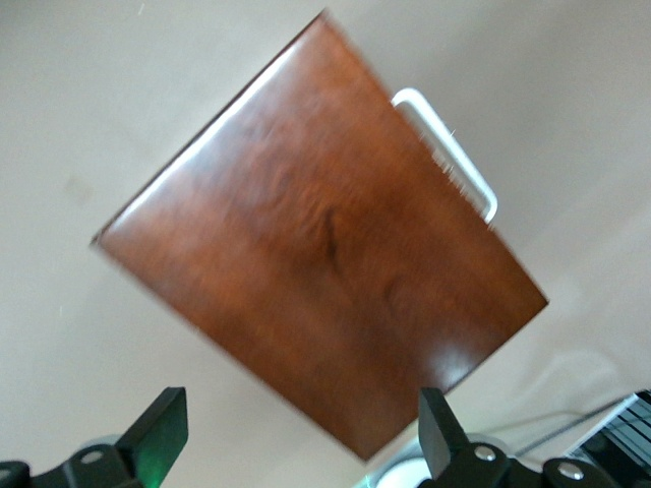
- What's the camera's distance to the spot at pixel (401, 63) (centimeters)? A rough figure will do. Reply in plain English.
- Around 51 cm.
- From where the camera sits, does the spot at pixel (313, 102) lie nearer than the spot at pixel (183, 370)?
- Yes
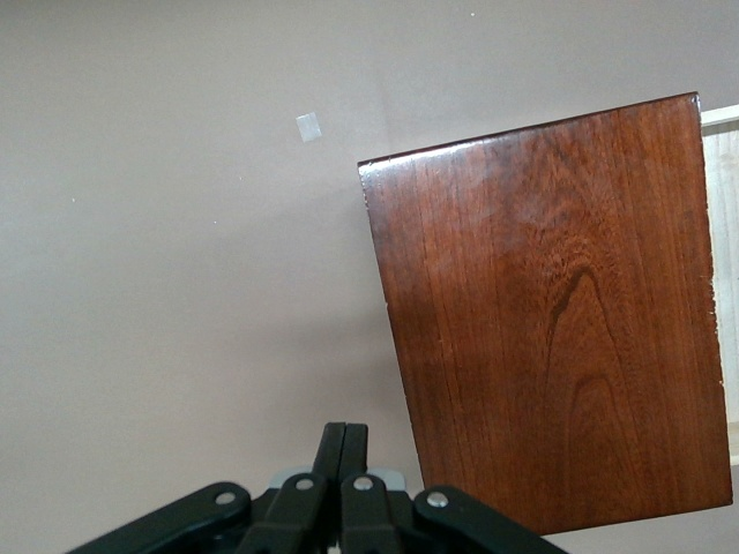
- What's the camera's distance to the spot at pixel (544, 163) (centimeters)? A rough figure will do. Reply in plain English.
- Around 34 cm.
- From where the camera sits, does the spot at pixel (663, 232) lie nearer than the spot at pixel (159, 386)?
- Yes
